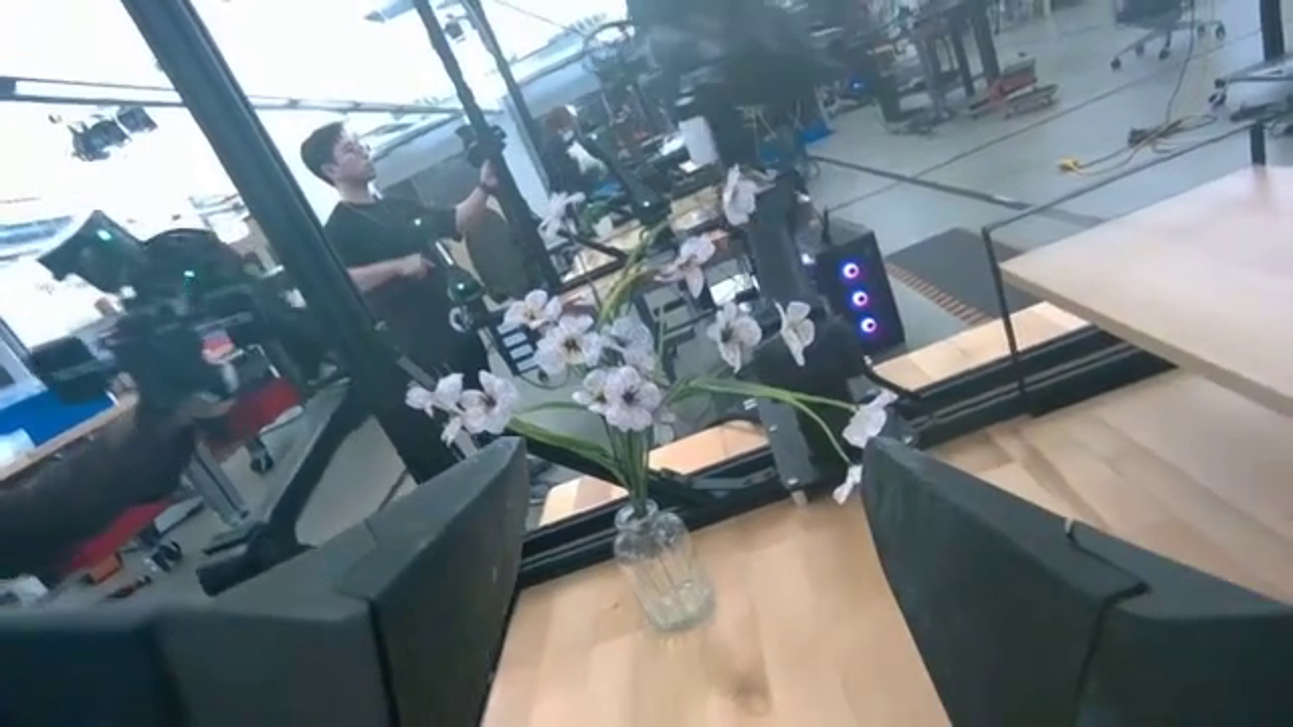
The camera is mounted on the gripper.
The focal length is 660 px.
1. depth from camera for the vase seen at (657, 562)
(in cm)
Estimated at 51.9 cm.
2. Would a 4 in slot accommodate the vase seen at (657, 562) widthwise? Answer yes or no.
yes
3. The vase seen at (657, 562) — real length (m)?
0.099 m.
